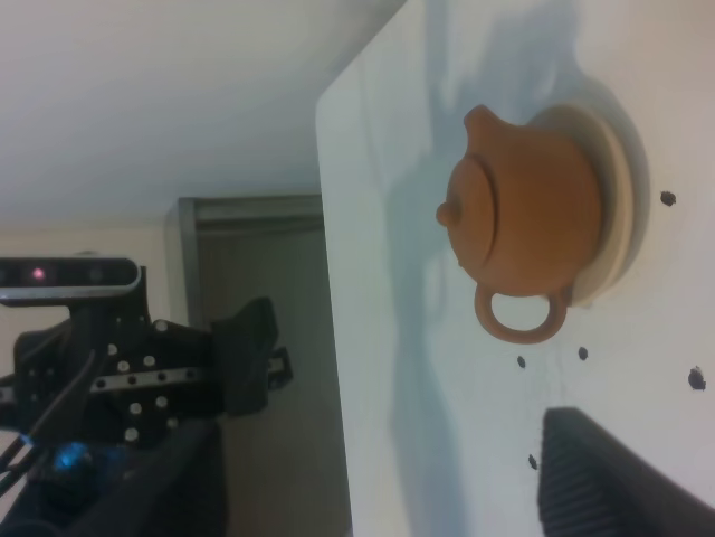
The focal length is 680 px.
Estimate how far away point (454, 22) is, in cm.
50.6
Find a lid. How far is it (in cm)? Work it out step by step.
Location: (467, 215)
Edges: (463, 158), (468, 273)
Apparent size = √((468 − 463)² + (273 − 158)²) = 115 px
True size ≈ 5.8 cm
Distance = focal length × true size ÷ apparent size = 680 × 5.8 ÷ 115 = 34.3 cm
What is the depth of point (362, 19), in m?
0.625
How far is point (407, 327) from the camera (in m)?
0.592
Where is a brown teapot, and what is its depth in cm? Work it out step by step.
Location: (520, 213)
Edges: (487, 330), (546, 131)
Apparent size = √((546 − 487)² + (330 − 131)²) = 208 px
True size ≈ 10.6 cm
Distance = focal length × true size ÷ apparent size = 680 × 10.6 ÷ 208 = 34.7 cm
